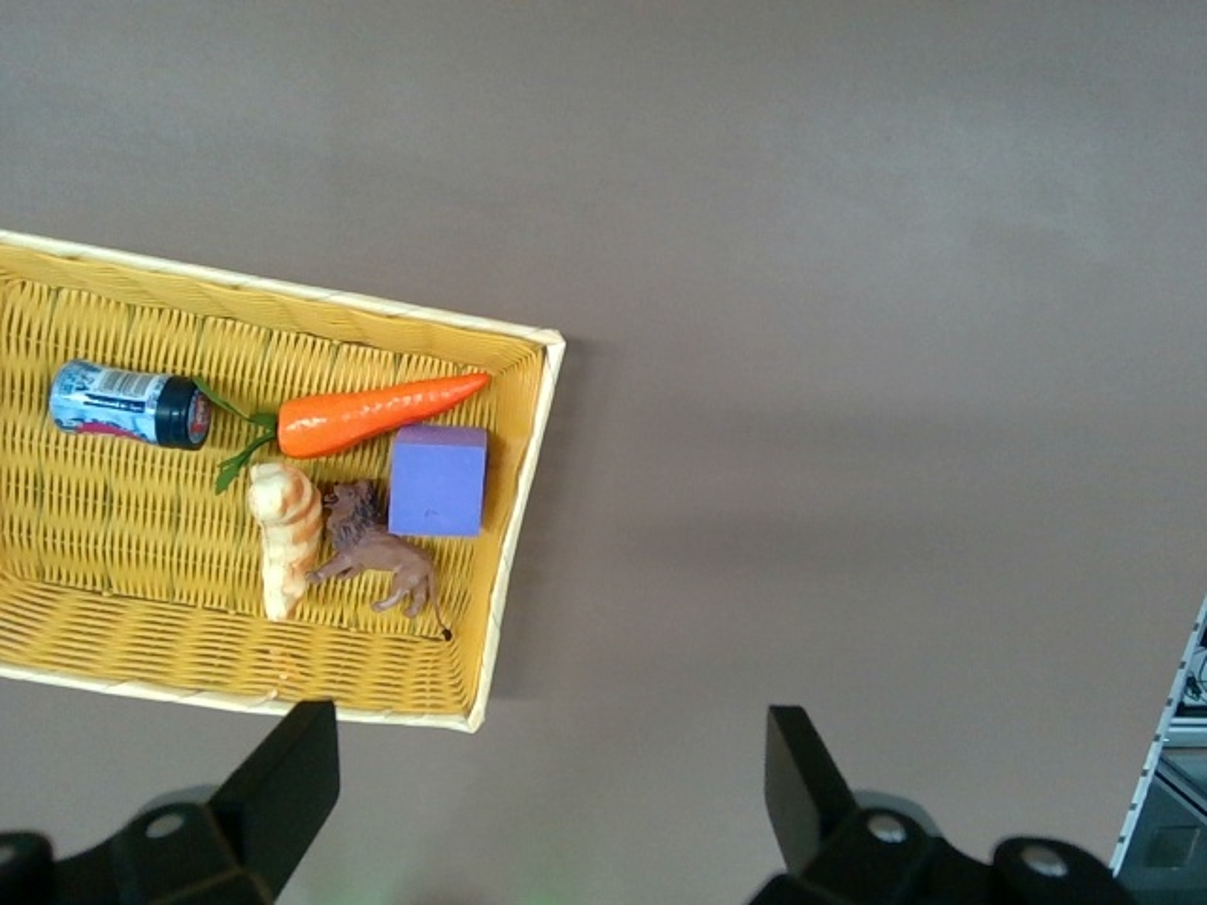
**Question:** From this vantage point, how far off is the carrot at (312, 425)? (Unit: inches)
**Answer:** 19.0

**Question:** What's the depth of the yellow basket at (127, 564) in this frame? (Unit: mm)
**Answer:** 528

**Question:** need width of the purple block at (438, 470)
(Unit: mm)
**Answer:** 58

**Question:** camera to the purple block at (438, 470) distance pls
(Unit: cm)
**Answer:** 47.3

